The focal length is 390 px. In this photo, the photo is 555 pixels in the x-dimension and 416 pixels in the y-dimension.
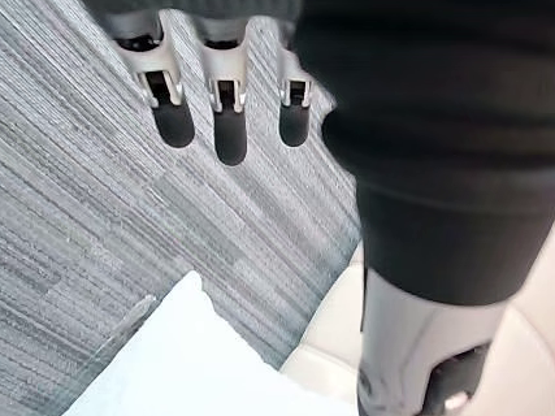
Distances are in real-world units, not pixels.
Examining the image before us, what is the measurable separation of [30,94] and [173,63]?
484mm

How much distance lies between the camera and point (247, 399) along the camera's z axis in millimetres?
488

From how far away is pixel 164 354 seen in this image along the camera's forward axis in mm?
552

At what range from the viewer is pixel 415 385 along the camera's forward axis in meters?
0.072

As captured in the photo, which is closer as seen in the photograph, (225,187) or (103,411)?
(103,411)

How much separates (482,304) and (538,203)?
0.018 meters

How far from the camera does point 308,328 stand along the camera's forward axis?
0.784 metres

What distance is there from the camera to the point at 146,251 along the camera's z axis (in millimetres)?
606

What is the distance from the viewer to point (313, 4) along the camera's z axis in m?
0.056

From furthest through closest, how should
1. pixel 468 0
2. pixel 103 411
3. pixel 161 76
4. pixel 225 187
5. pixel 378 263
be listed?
pixel 225 187, pixel 103 411, pixel 161 76, pixel 378 263, pixel 468 0

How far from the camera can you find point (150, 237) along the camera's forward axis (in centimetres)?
60.9

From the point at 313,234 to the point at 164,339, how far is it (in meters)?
0.357

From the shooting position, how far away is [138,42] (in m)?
0.124

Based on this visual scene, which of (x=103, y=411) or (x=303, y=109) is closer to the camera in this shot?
(x=303, y=109)

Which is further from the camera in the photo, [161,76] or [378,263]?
[161,76]

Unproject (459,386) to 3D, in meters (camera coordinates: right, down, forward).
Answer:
(0.034, 0.034, 0.070)

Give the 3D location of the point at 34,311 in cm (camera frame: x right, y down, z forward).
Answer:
(-31.7, 13.6, 52.1)

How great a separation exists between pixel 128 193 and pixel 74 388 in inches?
11.08

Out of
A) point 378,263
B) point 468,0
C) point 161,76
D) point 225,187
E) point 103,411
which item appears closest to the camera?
point 468,0

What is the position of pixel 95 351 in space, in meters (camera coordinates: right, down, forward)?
(-0.259, 0.205, 0.558)

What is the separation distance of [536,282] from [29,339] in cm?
73.5

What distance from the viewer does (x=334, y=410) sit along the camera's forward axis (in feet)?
1.610

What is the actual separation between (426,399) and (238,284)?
64.1cm
